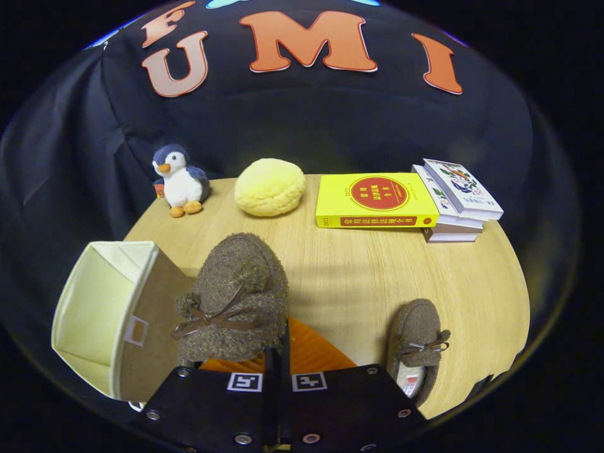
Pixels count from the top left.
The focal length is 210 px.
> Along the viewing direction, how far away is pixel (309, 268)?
36.8 cm.
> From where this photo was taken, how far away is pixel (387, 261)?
35.9 cm.
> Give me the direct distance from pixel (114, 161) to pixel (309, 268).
94.4 cm.
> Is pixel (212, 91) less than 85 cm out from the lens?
Yes.
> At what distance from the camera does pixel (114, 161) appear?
57.4 cm.
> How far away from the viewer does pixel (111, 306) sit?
23.6 cm.
